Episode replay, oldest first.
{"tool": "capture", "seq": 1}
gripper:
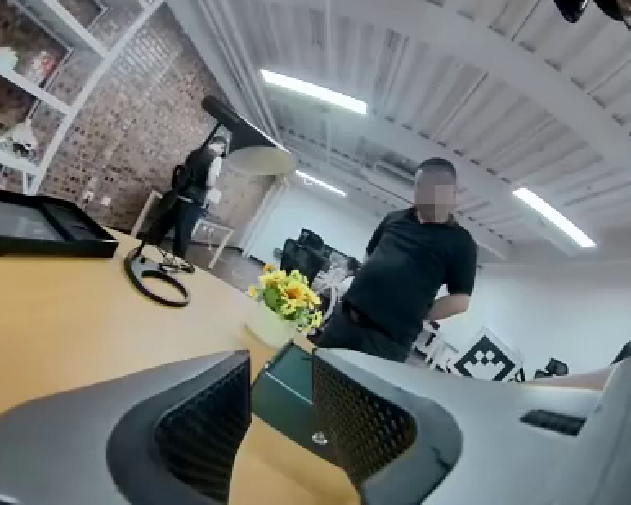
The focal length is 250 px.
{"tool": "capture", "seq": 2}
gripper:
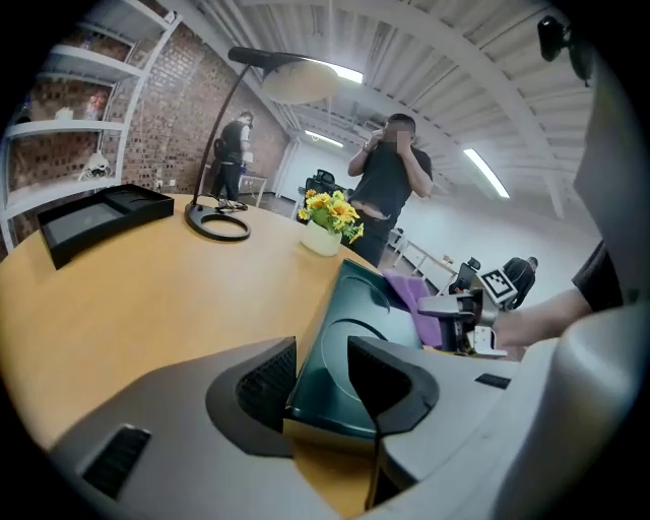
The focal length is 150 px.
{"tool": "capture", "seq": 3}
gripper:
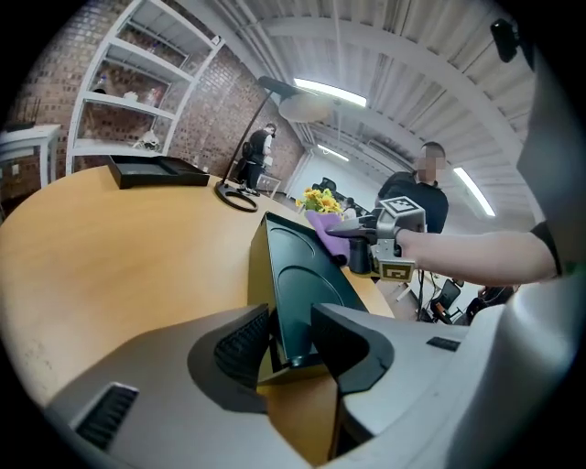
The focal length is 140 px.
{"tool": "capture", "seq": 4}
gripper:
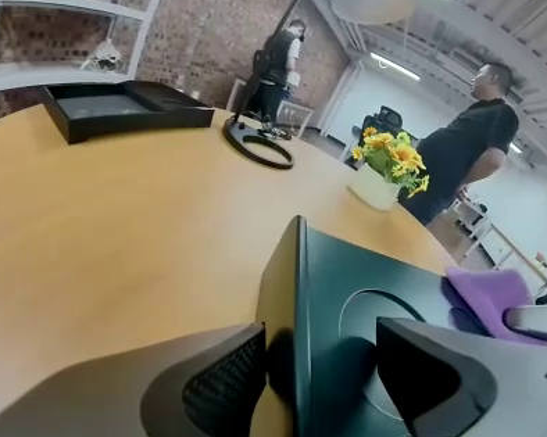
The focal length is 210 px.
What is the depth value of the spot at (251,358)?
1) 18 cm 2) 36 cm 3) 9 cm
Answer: 3
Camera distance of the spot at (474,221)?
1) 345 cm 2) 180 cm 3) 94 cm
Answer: 1
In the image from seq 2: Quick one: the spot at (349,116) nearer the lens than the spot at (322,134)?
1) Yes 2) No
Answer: 1
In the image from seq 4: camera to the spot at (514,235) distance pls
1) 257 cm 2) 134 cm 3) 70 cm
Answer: 1
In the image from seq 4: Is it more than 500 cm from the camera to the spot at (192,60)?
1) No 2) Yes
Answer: 1
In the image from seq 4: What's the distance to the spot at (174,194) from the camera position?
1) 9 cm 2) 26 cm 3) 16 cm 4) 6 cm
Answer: 2
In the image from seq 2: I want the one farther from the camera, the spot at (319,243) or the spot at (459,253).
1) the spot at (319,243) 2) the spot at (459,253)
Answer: 2
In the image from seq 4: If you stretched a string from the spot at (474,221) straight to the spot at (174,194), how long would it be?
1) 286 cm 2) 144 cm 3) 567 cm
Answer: 3
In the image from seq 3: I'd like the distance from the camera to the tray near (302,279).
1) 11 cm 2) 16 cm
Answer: 2
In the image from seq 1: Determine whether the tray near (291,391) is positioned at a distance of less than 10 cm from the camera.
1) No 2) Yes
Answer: 1
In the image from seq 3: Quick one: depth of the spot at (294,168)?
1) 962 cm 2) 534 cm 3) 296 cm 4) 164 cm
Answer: 2
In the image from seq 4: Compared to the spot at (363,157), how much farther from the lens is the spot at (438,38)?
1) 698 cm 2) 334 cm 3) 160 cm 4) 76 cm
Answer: 3
